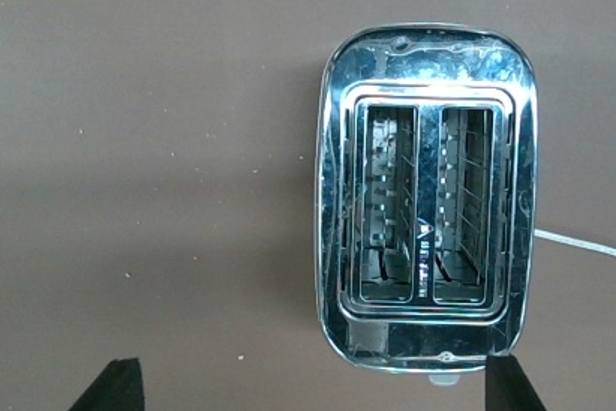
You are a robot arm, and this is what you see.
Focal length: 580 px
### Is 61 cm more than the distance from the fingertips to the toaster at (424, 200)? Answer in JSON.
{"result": true}

